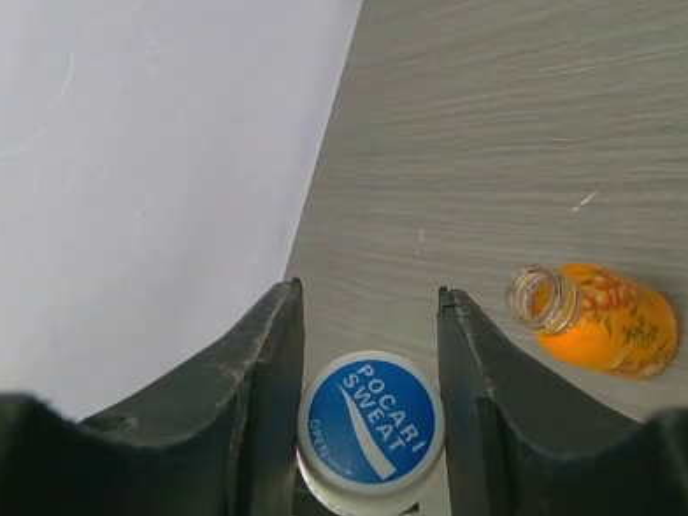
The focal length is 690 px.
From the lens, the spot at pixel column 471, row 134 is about 642 millimetres away.
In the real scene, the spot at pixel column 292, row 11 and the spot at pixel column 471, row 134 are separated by 387 millimetres, point to point.
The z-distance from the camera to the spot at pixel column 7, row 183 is 753 millimetres.
